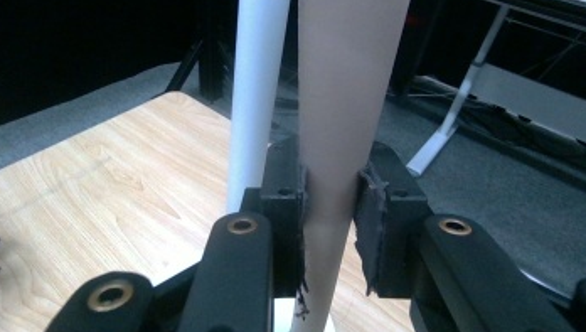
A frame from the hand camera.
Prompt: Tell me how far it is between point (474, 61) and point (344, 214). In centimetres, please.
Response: They're about 163.2 cm apart.

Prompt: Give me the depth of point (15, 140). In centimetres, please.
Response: Roughly 131.3 cm.

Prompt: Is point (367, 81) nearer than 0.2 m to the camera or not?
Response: Yes.

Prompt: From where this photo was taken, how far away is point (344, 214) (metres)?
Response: 0.093 m.

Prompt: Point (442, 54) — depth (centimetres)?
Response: 197.5 cm, roughly.

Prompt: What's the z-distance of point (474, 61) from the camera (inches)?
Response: Point (474, 61) sits about 58.5 in away.

